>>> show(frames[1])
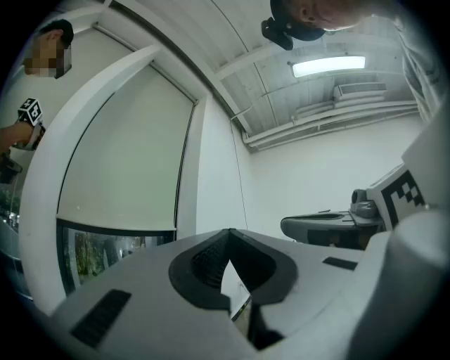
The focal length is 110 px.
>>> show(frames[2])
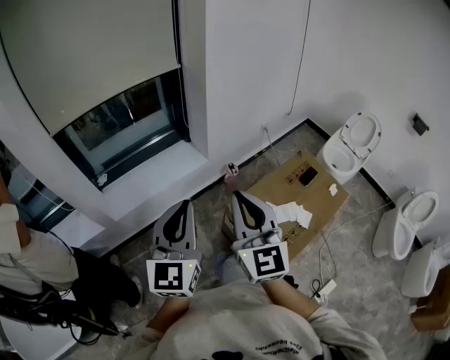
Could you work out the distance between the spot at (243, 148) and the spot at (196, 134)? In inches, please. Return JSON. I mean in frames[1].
{"answer_in": 42.7}
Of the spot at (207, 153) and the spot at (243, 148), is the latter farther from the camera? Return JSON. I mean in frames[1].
{"answer": true}
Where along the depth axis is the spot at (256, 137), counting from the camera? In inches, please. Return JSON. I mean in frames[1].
{"answer_in": 70.7}
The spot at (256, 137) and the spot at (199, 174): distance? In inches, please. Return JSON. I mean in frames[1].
{"answer_in": 57.1}
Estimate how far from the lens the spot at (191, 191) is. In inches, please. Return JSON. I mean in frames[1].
{"answer_in": 28.8}
